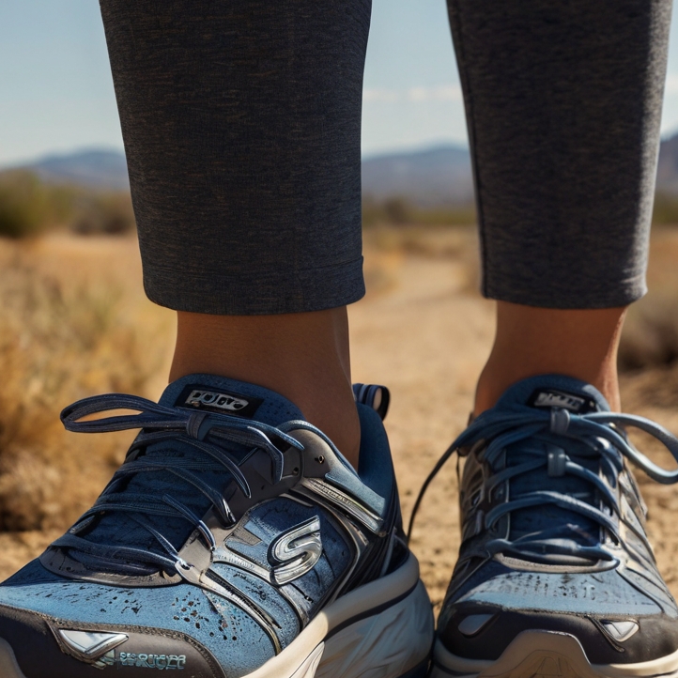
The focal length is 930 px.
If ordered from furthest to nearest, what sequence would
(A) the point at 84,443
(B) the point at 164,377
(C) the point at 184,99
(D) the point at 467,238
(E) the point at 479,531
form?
(D) the point at 467,238, (B) the point at 164,377, (A) the point at 84,443, (E) the point at 479,531, (C) the point at 184,99

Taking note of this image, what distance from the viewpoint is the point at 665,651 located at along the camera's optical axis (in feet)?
3.95

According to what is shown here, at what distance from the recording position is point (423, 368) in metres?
5.45

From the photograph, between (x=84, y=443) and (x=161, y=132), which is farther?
(x=84, y=443)

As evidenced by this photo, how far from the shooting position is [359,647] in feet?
4.08

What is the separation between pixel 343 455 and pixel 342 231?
305mm

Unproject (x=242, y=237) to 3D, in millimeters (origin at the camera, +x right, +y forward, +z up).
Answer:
(-122, 1179, 129)

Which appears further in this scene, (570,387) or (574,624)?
(570,387)

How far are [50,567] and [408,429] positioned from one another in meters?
2.29

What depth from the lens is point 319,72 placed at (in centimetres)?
118

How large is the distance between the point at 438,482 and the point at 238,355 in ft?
4.95

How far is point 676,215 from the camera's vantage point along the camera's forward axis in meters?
41.1

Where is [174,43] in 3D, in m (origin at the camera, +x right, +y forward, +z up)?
(-0.20, 1.15, 0.36)

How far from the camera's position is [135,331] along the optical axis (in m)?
4.31

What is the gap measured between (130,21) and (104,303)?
346 centimetres

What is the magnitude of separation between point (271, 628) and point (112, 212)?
26.6 m

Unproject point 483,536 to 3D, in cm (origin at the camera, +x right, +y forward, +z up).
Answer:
(22, 139, -30)

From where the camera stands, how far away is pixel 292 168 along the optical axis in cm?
118

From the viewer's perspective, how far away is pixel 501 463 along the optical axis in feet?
4.75

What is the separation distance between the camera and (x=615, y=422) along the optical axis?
1.47 m

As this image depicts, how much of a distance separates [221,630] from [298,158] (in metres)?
0.58

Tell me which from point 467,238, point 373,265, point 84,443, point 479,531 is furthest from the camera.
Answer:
point 467,238

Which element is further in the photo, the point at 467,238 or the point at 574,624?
the point at 467,238
